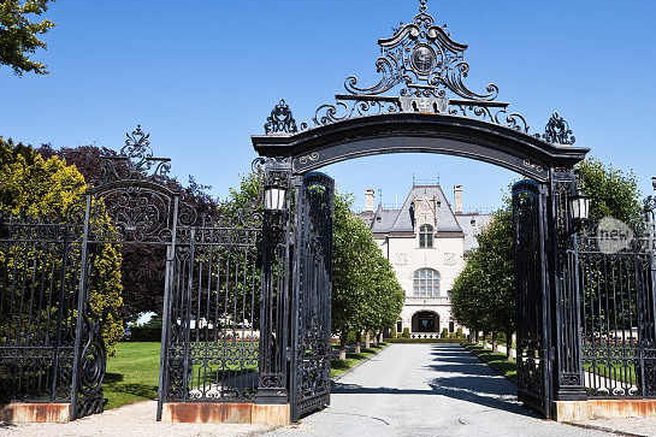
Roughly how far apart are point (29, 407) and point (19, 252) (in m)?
2.47

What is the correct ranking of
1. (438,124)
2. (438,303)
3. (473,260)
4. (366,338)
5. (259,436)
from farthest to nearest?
1. (438,303)
2. (366,338)
3. (473,260)
4. (438,124)
5. (259,436)

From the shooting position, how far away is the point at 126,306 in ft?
78.5

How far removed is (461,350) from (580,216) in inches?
1163

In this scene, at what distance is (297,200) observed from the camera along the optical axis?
9228 millimetres

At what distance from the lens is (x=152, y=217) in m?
9.54

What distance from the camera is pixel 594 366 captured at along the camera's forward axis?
28.3ft

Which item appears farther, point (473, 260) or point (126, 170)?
point (473, 260)

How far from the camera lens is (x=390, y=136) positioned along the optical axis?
9.49 metres

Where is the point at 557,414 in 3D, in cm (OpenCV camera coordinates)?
(359, 307, 848)

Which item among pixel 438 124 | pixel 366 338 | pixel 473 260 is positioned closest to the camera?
pixel 438 124

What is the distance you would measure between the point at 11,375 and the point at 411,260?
169 feet

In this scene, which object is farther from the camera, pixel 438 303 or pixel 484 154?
pixel 438 303

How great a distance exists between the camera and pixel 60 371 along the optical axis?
927 centimetres

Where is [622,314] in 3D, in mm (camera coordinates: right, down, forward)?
(4655, 1517, 8505)

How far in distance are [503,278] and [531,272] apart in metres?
7.33

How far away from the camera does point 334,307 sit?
63.3 feet

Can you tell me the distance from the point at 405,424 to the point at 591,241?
14.3 ft

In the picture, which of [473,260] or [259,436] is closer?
[259,436]

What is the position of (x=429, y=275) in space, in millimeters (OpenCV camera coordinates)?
(10692, 5951, 58773)

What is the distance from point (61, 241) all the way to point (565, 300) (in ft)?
26.4

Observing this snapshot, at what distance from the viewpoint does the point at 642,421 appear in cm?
806

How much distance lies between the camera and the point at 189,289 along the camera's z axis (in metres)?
8.53
